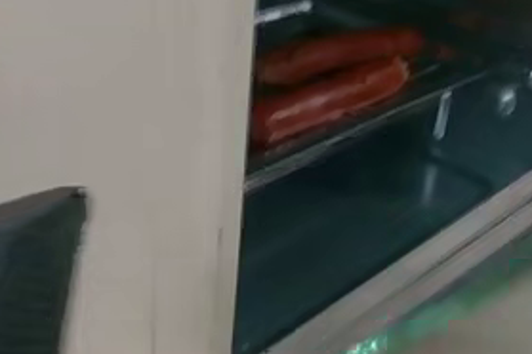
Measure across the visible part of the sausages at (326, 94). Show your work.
True size ≈ 2.2 cm
Edge pixels: (321, 79), (337, 124)
Apparent size = √((337 - 321)² + (124 - 79)²) = 48 px
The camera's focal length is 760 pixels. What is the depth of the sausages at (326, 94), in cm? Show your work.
Depth = focal length · true size / apparent size = 760 · 2.2 / 48 = 34.8 cm
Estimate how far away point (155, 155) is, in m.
0.192
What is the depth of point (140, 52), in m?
0.182
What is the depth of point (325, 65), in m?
0.365
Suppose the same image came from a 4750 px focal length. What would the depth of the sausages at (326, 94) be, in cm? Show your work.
Depth = focal length · true size / apparent size = 4750 · 2.2 / 48 = 217.7 cm
